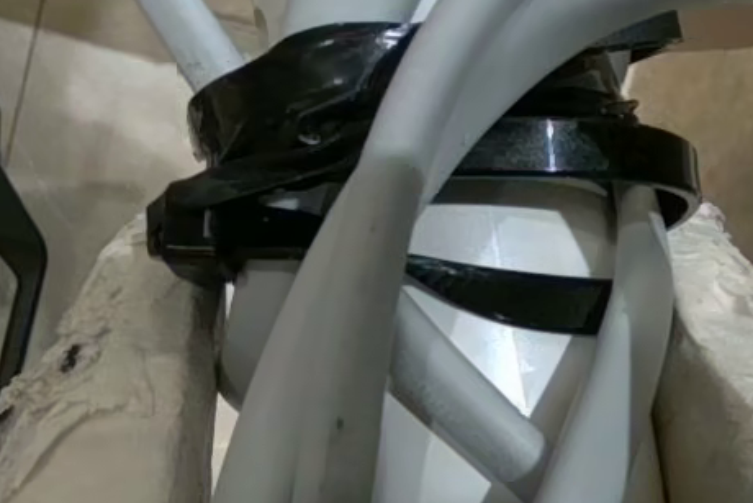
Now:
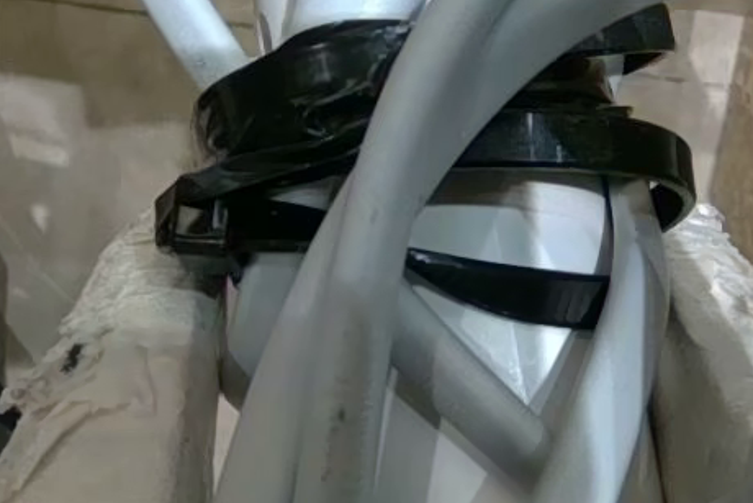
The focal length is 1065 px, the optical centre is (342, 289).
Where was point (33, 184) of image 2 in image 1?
[24, 79]
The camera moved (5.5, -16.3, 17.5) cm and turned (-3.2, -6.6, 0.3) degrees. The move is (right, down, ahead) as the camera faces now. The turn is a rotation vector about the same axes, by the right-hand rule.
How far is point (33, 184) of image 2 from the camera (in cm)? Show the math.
Match in image 1: (24, 79)
Lens distortion: small
With the camera's turn undone = (24, 79) rotated by (3.2, 6.6, -0.3) degrees = (149, 24)
Disparity in y = 24 - 184 = -160 px
Pixels from centre = 24 - 289 = -265 px
Depth = (focal length · move down - pixels from centre · move ahead) / disparity = (1065 · (-16.3) - (-265) · 17.5) / (-160) = (-17359.5 - (-4637.5)) / (-160) = -12722 / (-160) = 79.5 cm
